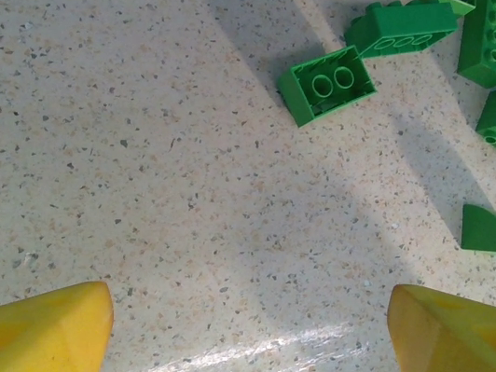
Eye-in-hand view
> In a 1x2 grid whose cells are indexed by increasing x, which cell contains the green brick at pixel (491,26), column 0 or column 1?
column 1
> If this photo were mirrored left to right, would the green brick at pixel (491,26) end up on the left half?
yes
